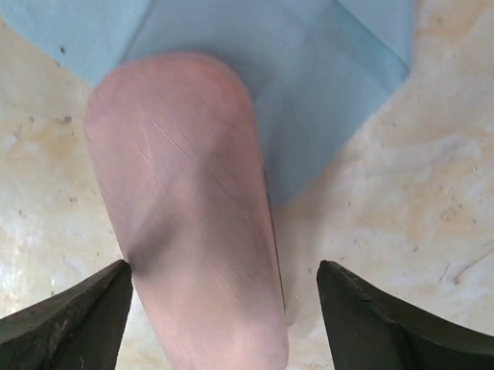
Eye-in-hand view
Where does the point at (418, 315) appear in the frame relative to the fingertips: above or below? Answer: Below
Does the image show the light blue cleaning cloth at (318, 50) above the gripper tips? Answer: Yes
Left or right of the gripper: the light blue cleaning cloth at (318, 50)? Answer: Right
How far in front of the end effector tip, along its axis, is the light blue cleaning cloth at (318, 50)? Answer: 53 millimeters
